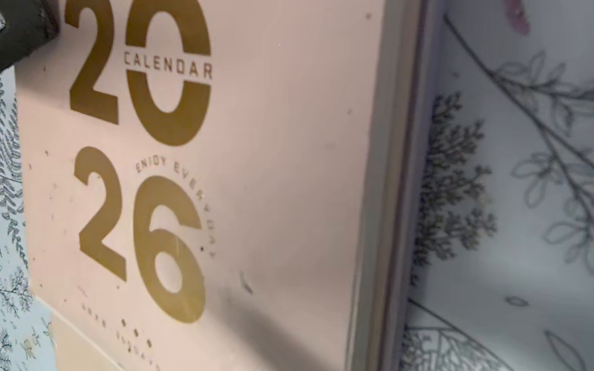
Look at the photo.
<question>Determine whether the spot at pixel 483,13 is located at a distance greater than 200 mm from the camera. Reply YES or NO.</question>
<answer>NO</answer>
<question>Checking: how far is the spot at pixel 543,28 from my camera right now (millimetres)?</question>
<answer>Roughly 88 mm from the viewpoint.</answer>
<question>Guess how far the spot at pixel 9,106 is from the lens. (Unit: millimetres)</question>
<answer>Its depth is about 233 mm.</answer>
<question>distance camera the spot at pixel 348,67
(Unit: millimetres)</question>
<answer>Approximately 93 mm.</answer>
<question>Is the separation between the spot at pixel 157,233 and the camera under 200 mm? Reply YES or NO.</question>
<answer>YES</answer>
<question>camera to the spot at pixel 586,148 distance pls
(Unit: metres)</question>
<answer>It's 0.088 m away.</answer>
